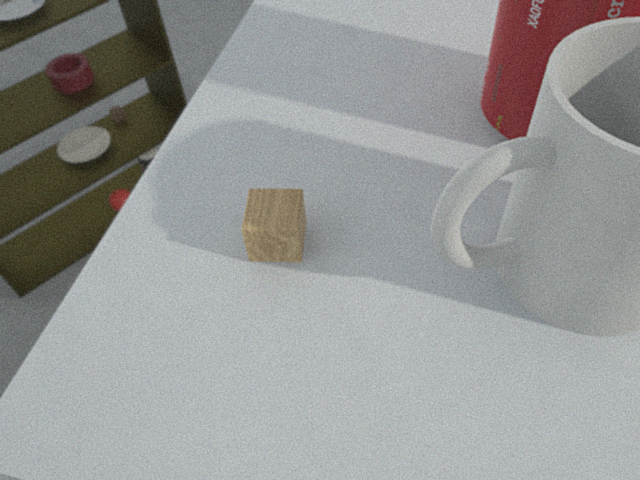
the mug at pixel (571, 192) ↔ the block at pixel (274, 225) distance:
4.5 inches
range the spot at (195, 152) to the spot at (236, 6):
103.3 inches
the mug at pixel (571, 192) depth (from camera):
7.2 inches
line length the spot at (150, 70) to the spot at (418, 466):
62.8 inches
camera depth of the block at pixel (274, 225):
9.5 inches
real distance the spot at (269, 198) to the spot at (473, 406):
4.6 inches
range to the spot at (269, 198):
9.9 inches
